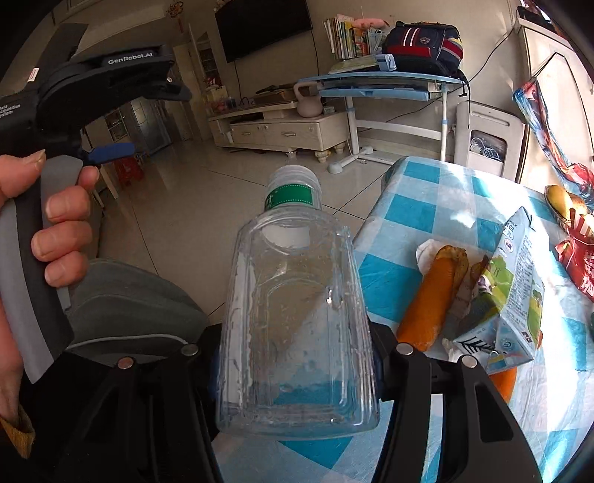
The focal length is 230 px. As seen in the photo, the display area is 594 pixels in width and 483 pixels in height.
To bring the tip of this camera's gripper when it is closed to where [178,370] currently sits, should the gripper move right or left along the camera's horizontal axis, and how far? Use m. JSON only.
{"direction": "left", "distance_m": 0.043}

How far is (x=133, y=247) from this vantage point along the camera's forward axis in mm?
1219

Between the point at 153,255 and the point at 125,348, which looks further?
the point at 153,255

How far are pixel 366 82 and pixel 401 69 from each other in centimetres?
23.5

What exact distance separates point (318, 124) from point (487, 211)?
124.0 cm

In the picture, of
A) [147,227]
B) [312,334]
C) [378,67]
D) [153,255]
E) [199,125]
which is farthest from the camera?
[199,125]

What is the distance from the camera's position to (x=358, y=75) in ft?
2.36

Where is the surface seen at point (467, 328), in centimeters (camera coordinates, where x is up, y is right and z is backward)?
(-4.5, 9.8, -9.8)

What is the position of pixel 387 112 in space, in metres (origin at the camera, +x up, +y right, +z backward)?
(0.877, 0.577, -1.185)

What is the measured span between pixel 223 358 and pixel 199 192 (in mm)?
1701

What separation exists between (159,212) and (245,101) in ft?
5.13

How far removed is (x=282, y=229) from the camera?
11.2cm

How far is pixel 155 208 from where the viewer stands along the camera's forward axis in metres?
1.57

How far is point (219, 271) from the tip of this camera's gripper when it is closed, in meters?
0.82

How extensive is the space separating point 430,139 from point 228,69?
227.4cm

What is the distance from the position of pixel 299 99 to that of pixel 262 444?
1.56 m

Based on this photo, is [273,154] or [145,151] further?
[145,151]

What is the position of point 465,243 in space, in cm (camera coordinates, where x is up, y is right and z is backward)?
(0.6, 17.3, -18.8)

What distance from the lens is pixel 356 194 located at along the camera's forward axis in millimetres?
1083

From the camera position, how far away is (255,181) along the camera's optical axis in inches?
56.94

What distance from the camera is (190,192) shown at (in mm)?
1607

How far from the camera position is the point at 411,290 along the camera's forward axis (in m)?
0.17

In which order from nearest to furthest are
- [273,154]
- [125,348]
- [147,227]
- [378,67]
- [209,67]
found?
[125,348] → [378,67] → [147,227] → [273,154] → [209,67]

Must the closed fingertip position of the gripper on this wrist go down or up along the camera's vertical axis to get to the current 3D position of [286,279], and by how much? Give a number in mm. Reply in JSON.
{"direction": "up", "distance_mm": 24}

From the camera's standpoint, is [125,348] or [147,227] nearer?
[125,348]

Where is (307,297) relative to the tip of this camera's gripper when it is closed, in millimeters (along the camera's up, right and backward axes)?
(17, 3, 36)

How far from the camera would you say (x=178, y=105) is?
336.9cm
